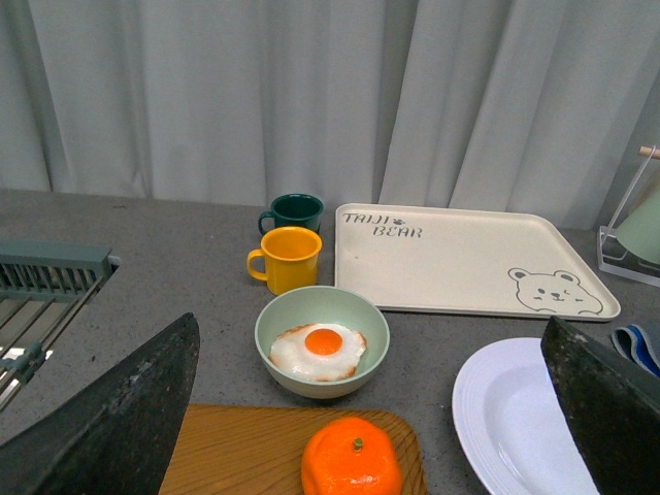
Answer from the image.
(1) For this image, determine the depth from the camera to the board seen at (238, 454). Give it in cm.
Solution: around 34.6 centimeters
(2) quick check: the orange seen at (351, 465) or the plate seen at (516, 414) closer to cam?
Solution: the orange
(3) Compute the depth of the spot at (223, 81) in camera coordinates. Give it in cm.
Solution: around 62.8 centimeters
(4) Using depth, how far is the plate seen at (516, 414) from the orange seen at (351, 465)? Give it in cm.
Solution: around 20.4 centimeters
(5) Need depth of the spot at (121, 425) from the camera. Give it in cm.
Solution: around 6.8 centimeters
